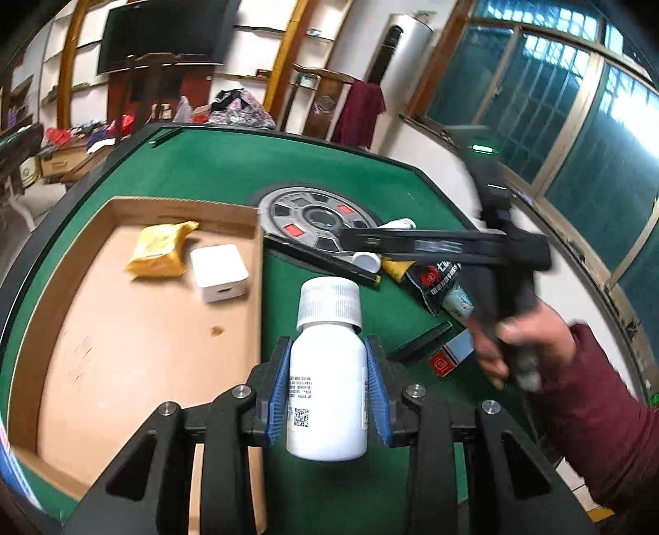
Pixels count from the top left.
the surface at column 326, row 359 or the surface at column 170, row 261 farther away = surface at column 170, row 261
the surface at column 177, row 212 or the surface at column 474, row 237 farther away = surface at column 177, row 212
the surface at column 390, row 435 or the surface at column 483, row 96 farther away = surface at column 483, row 96
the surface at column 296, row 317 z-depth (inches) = 9.5
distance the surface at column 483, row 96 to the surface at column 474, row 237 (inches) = 73.5
